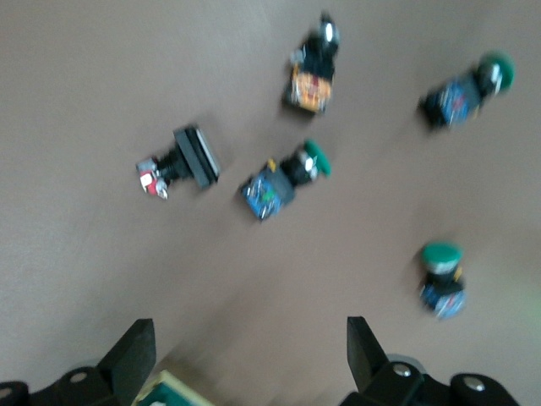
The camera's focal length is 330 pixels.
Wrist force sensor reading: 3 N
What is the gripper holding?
The gripper is open and isn't holding anything.
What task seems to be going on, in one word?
Picking
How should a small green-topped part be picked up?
Grip it gently around the middle of its body and avoid squeezing too hard.
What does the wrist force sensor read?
The wrist force sensor reads 3 N.
So how far away from us is the green-capped button at pixel 284,179 in this picture? A rough figure will do.
I'd estimate 28 centimetres.
I'd like the distance from the camera to the surface at 303,310. A rough figure will do.
34 centimetres or so.
Taking depth into account, what's the distance between the black square-headed button at pixel 183,162 and the green-capped button at pixel 284,179? A rough figure will do.
I get 8 centimetres.
the depth at the surface at 406,238? A rough figure will do.
The depth is 35 centimetres.
